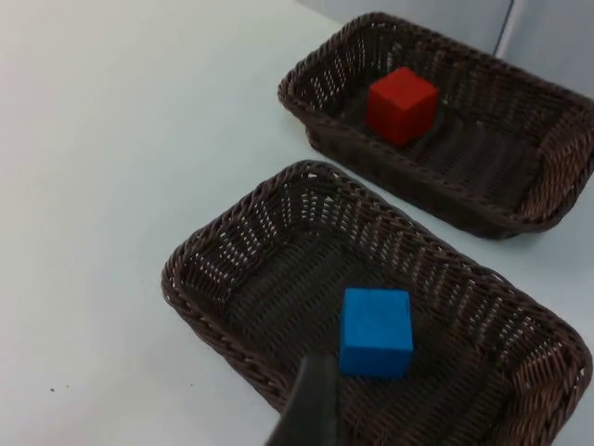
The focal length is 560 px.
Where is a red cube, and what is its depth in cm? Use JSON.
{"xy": [403, 99], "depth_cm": 55.0}
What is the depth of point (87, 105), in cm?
64.7
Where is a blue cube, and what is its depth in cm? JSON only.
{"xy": [376, 324], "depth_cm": 41.3}
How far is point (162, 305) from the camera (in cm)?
49.5
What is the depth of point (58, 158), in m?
0.60
